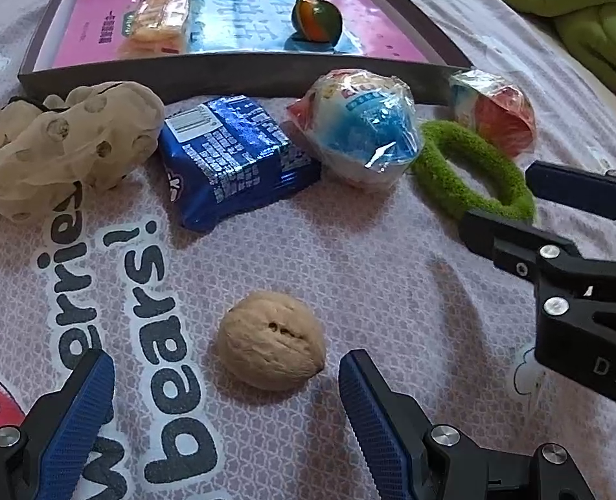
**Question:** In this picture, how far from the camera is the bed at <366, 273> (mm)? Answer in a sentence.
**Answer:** In this image, the depth of the bed at <366, 273> is roughly 159 millimetres.

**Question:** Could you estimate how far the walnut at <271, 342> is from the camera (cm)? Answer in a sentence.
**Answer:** The depth of the walnut at <271, 342> is 11.5 centimetres.

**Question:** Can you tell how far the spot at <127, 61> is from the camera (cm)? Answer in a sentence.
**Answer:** The camera is separated from the spot at <127, 61> by 17.6 centimetres.

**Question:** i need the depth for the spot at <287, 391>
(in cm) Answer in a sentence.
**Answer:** In camera coordinates, the spot at <287, 391> has a depth of 12.8 centimetres.

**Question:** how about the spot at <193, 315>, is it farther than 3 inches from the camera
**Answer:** yep

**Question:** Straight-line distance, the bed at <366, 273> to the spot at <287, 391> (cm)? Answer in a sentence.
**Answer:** The straight-line distance between the bed at <366, 273> and the spot at <287, 391> is 5.7 centimetres.

